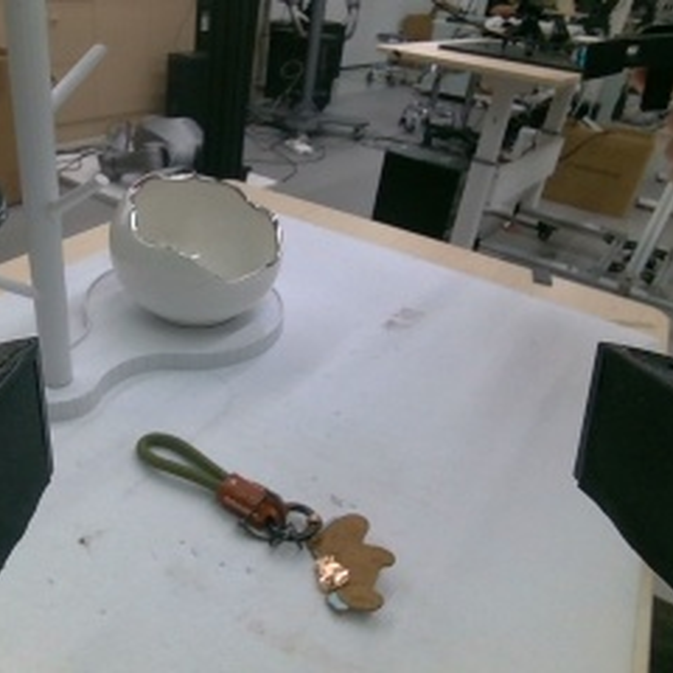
- Someone sharing the camera's viewpoint is told to glance toward the bowl at (x=192, y=236). With 12 o'clock straight ahead, should they glance nearer 9 o'clock or 3 o'clock?
- 9 o'clock
- To turn away from the bowl at (x=192, y=236), should the wrist camera pan left or right?
- Right
